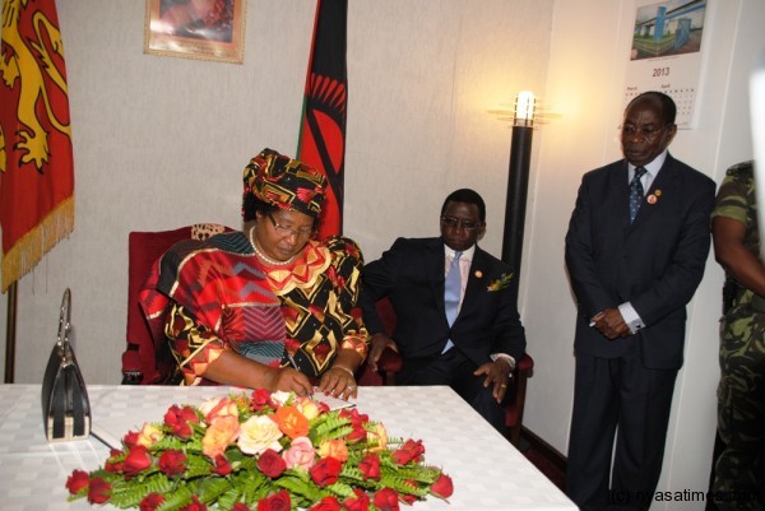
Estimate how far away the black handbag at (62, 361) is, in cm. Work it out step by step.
Opposite edges: (64, 291), (84, 438)
Physical span ≈ 32.9 cm
Span in pixels = √((84 - 64)² + (438 - 291)²) = 148 px
Focal length ≈ 700 px
Depth = focal length · physical span / span in pixels = 700 · 32.9 / 148 = 155.6 cm
